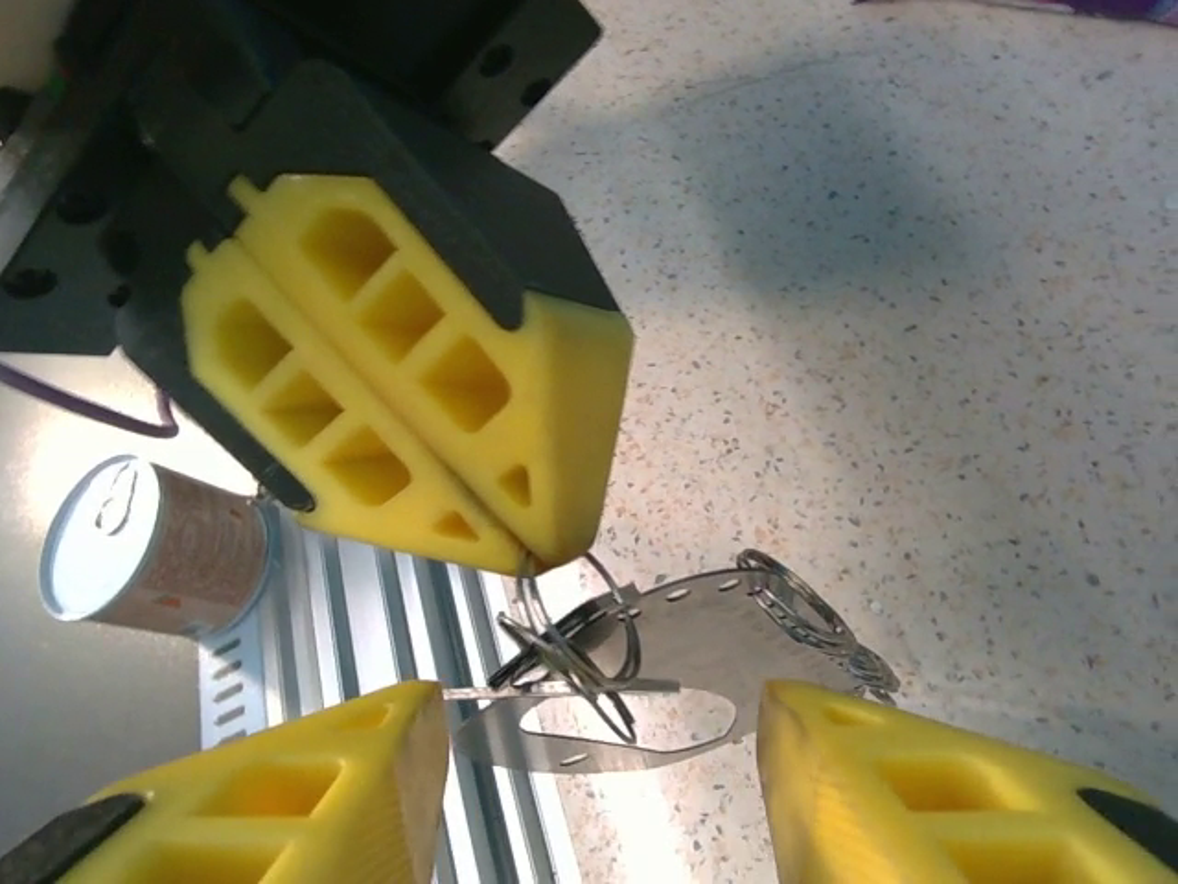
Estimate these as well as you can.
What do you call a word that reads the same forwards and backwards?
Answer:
A word that reads the same in both directions is called a palindrome.
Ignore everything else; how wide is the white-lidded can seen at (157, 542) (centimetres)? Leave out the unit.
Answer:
7.2
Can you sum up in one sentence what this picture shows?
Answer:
A black robot gripper with yellow fingers holds the wire rings of a flat metal piece over a speckled surface, while a second pair of yellow fingers is open around it.
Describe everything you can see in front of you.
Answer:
Two yellow gripper fingers reach in from the bottom of the view, and another robot gripper with yellow fingers comes in from the upper left, its tips closed on thin metal wire or rings. Below it is a flat, shiny metal piece with an oval cut-out and more rings at its far end, over a pale speckled surface. On the left, a can with a pull tab lies beside ridged metal strips.
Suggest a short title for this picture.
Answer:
Yellow grippers and a metal piece with rings
